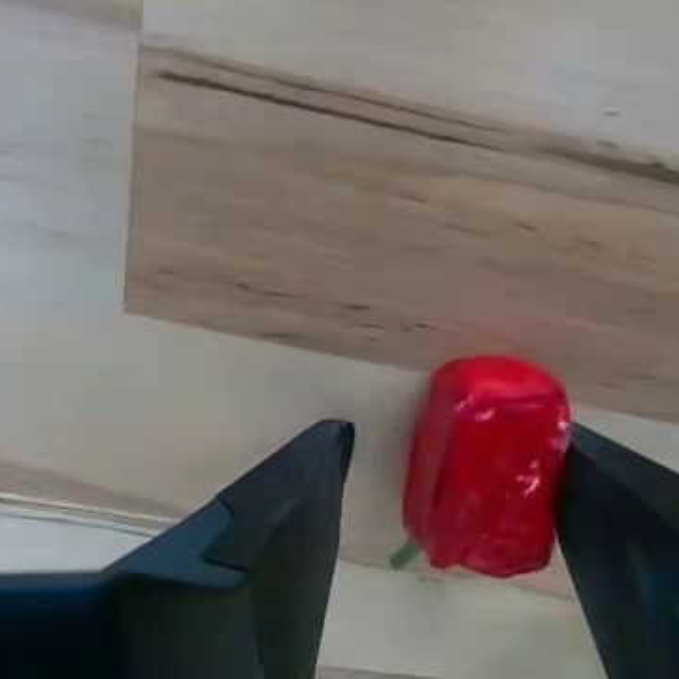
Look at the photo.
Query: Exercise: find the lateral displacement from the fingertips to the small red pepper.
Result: Maybe 3 millimetres right.
